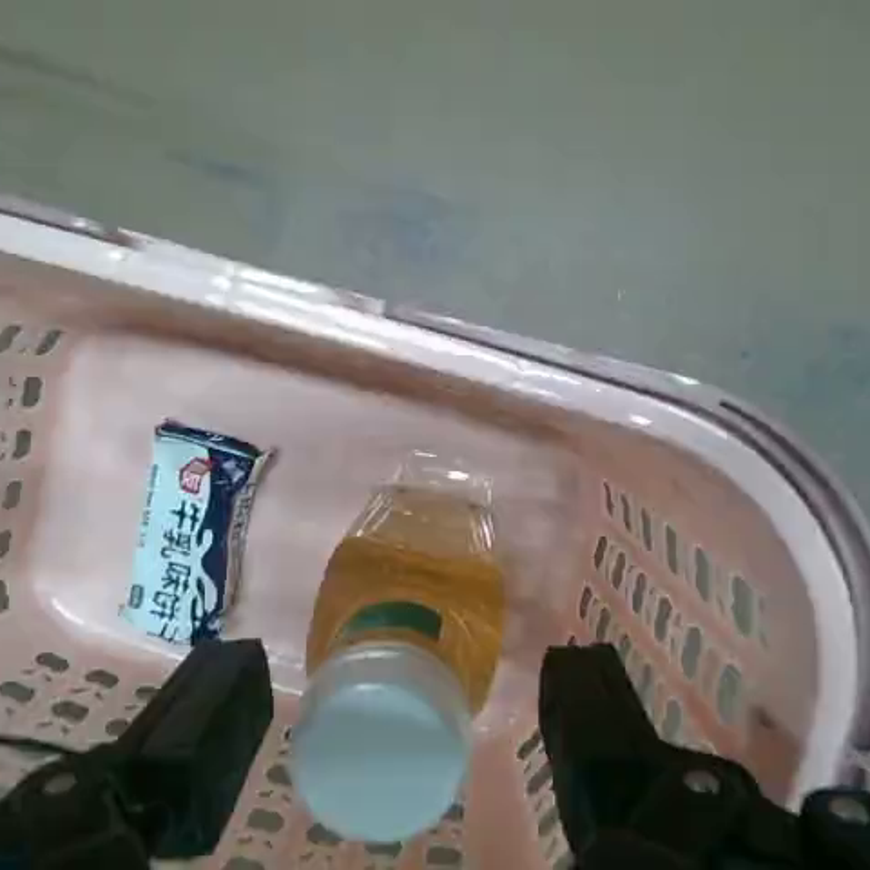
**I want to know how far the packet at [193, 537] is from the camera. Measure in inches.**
Roughly 11.2 in from the viewpoint.

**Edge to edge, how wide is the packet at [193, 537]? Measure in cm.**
Probably around 4.2 cm.

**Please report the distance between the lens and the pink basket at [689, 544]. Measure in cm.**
Roughly 19.8 cm from the viewpoint.

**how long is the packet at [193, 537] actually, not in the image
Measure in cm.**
8.8 cm end to end.

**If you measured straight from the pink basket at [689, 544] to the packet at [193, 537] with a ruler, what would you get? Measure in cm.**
Somewhere around 19.5 cm.

